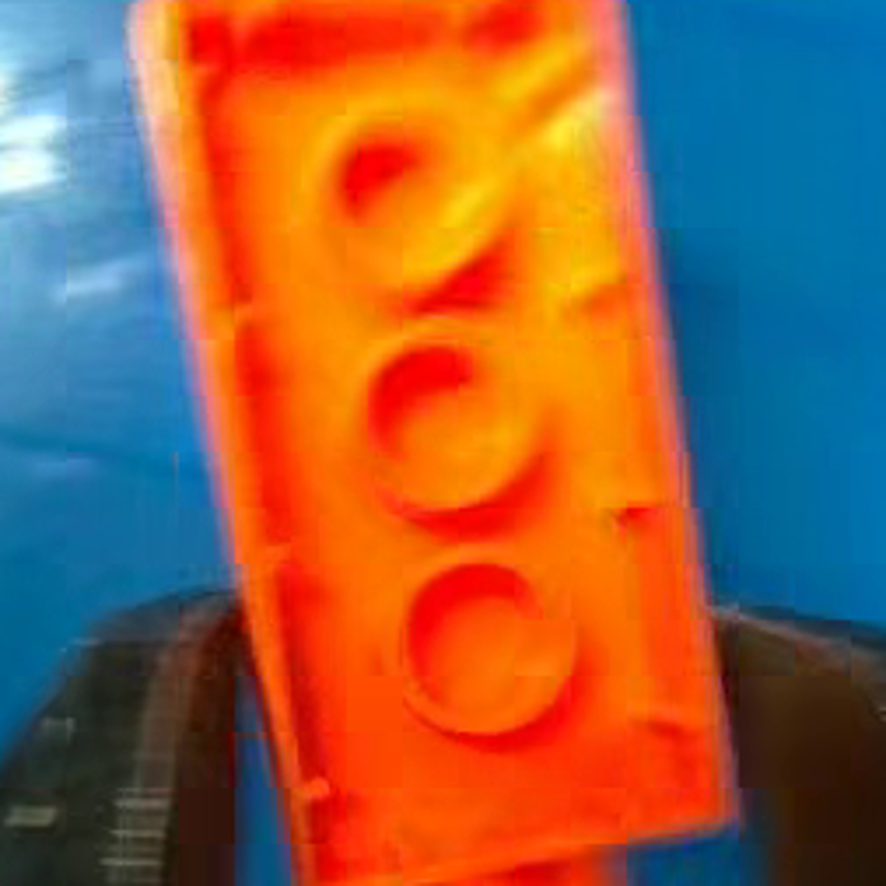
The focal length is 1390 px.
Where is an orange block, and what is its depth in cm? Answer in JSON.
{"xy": [390, 120], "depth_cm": 9.8}
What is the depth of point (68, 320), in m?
0.118
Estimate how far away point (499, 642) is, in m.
0.105
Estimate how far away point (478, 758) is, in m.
0.105
